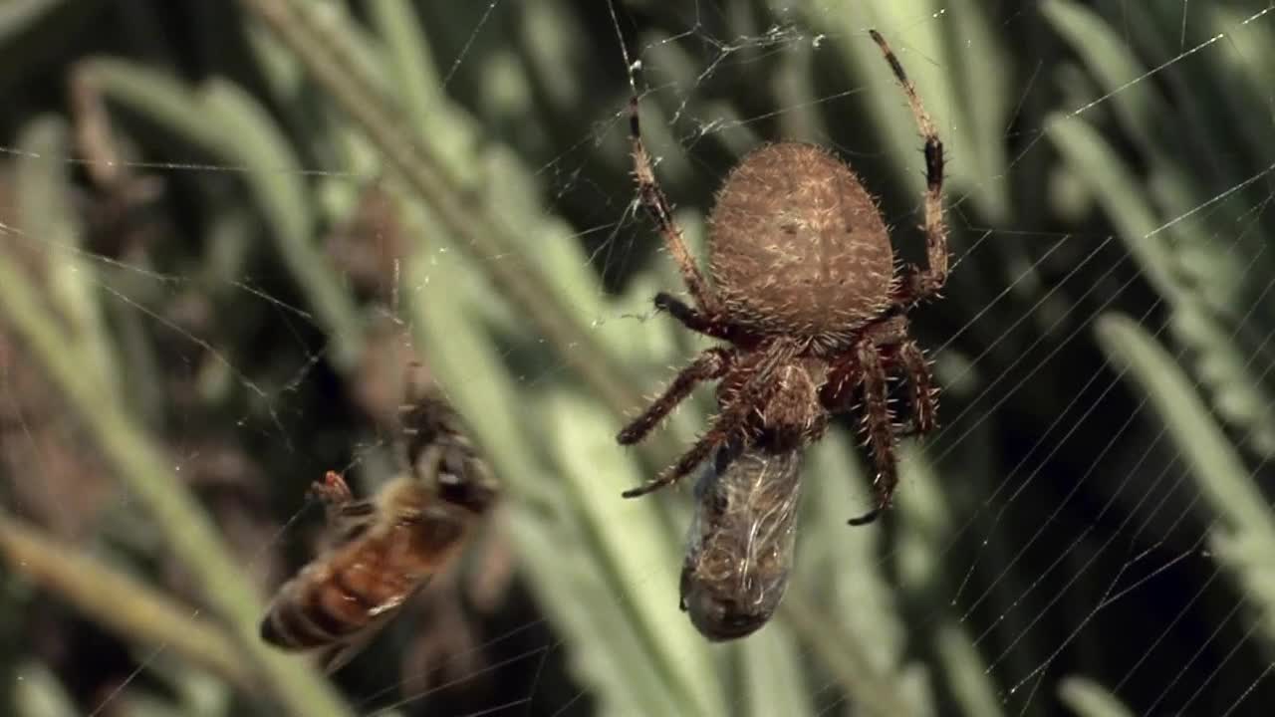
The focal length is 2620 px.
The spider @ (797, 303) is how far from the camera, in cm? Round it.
12 centimetres
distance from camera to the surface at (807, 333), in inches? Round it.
5 inches
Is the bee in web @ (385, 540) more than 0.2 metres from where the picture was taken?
no
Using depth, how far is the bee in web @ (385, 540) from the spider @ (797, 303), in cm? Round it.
2 centimetres
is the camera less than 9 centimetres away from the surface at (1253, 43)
no
